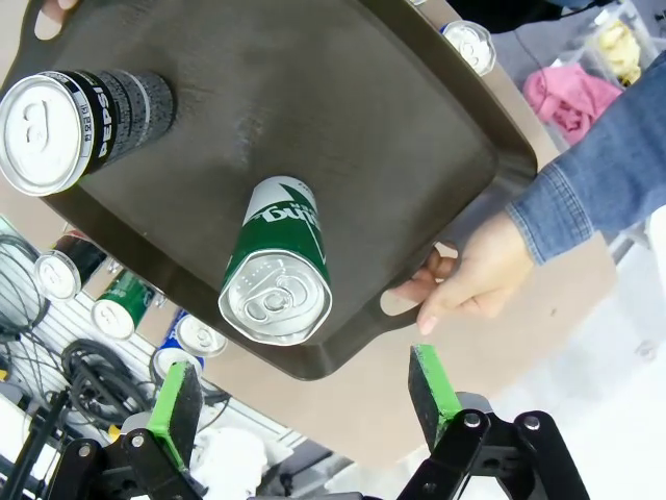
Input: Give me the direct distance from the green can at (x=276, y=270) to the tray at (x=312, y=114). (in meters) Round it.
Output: Around 0.15m.
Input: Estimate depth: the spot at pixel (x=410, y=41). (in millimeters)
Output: It's roughly 244mm from the lens.
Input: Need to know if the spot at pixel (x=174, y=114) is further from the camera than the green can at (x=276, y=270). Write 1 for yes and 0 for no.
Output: 1
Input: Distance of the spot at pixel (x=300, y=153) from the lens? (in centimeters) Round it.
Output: Somewhere near 29cm.
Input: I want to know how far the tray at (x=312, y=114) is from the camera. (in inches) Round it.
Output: About 11in from the camera.
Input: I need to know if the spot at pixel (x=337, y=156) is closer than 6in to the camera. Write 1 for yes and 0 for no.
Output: 0
